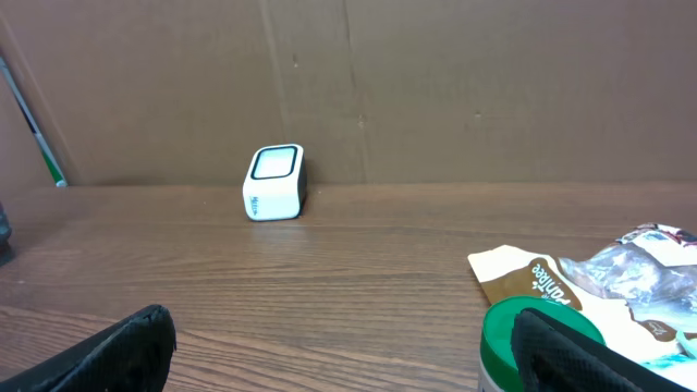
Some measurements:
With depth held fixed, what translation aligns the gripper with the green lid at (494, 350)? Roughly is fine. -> Right by 8 centimetres, then down by 9 centimetres
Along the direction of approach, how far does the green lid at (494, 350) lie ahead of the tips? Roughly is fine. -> 7 centimetres
